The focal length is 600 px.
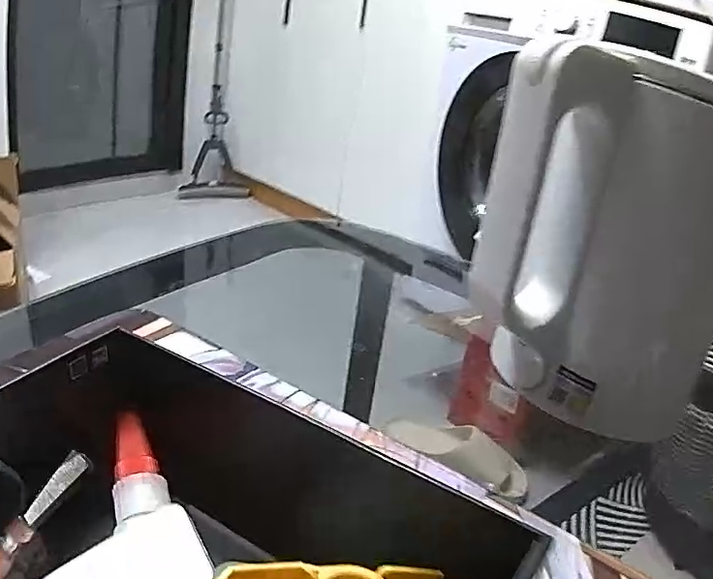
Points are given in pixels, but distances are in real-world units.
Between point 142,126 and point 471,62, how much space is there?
4.604 ft

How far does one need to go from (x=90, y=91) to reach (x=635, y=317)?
84.06 inches

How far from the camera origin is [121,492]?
0.19m

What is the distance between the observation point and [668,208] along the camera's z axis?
0.29 meters

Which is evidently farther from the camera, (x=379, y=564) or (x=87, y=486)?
(x=87, y=486)

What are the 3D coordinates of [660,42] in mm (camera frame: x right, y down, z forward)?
(532, -479, 908)

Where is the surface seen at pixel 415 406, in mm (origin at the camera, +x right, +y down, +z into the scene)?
(34, 66, 334)

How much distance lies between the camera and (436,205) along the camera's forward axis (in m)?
1.37

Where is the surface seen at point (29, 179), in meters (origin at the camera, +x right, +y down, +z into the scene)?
(-1.170, -0.472, 1.939)

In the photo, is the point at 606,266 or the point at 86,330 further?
the point at 86,330

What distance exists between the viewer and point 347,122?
1748 mm

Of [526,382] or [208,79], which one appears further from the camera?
[208,79]

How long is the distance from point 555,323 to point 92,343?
24.1 centimetres

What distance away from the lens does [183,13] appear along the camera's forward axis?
2.04m

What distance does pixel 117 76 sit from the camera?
2007 millimetres

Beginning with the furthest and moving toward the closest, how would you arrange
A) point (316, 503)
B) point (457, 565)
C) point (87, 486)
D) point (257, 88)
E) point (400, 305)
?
point (257, 88) → point (400, 305) → point (87, 486) → point (316, 503) → point (457, 565)

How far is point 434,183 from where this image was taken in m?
1.35

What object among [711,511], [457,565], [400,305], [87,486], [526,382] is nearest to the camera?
[457,565]

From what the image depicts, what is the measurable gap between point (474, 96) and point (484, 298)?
1.02 metres

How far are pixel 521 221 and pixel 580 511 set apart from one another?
0.478ft

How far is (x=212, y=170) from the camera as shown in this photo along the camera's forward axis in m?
2.28

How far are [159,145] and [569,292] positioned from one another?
85.49 inches

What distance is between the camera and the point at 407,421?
318 mm
